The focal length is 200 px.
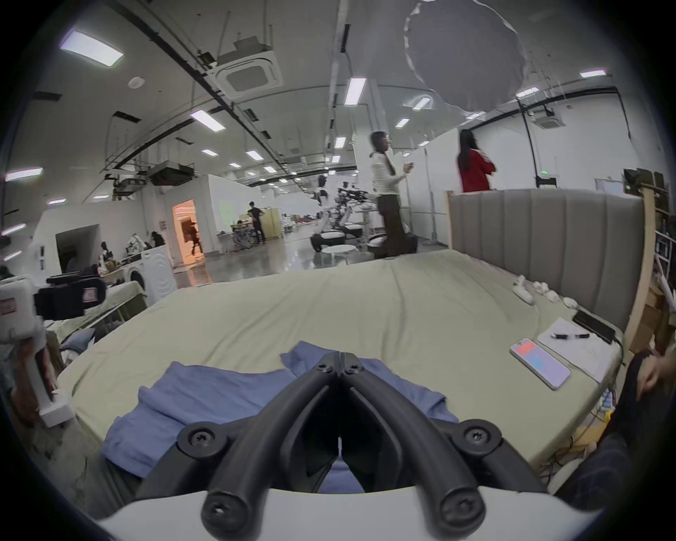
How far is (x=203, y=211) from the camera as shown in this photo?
6128 millimetres

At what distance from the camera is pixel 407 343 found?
1.394 feet

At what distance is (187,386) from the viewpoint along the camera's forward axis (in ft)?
1.02

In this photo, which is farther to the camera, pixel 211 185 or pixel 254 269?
pixel 211 185

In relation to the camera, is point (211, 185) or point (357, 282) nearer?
point (357, 282)

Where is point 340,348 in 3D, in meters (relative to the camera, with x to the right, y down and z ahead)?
(0.006, 0.181, 0.448)

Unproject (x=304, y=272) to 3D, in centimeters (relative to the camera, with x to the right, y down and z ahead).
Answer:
(-19.5, 1.1, 113.8)

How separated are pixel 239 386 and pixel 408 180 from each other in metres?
4.56

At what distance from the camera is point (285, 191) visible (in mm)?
7724

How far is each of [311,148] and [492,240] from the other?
351.40 inches

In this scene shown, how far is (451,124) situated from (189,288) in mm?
10928

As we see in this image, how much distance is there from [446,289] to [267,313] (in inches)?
25.36

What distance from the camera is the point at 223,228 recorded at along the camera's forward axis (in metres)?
6.72

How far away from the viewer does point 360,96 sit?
339.6cm

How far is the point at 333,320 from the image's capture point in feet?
1.90

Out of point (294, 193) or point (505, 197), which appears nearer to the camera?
point (505, 197)

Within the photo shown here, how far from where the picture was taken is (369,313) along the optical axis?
58.4cm

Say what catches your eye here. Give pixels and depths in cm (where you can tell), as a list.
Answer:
- phone [542, 364]
- short-sleeved shirt [233, 395]: 31.1 cm
- grey padded headboard [548, 235]
